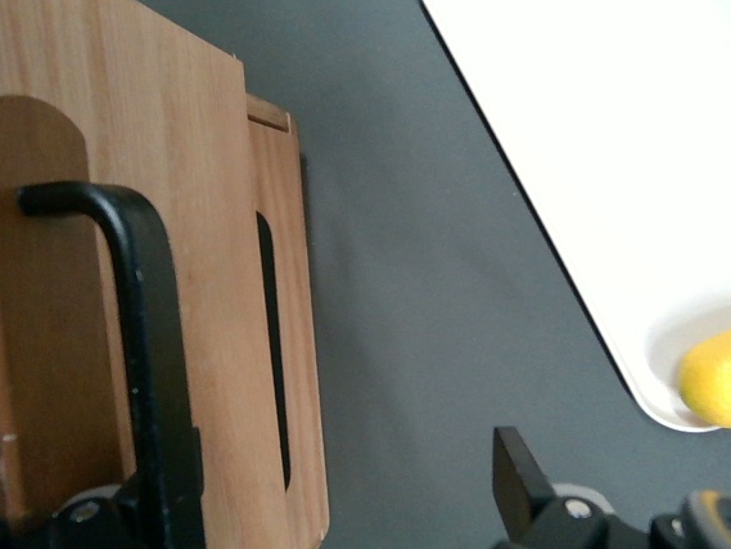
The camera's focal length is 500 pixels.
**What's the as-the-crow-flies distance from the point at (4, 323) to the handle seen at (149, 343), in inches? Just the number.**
1.6

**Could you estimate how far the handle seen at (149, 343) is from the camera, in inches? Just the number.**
4.3

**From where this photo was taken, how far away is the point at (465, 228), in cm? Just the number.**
35.7

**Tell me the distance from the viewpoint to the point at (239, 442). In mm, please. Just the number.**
209

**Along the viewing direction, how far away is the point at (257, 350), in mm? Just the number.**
226

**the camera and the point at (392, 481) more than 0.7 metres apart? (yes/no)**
No

